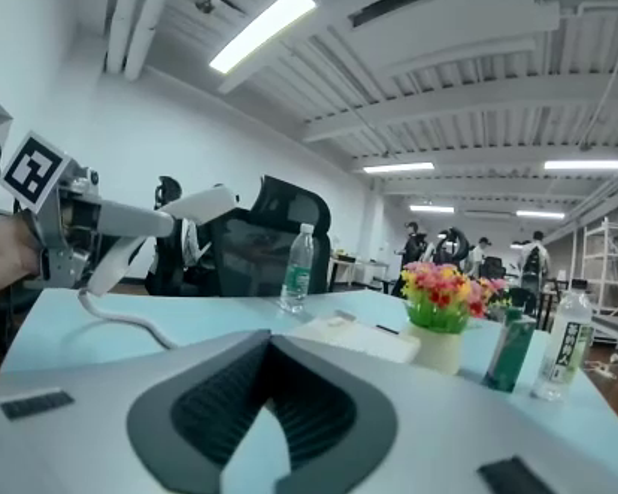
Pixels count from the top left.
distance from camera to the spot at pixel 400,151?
4.23 m or so.

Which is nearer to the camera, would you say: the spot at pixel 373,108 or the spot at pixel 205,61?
Going with the spot at pixel 205,61.

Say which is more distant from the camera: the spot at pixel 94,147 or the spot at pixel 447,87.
The spot at pixel 447,87 is further.

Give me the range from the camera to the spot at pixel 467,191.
It's 4.41 m away.

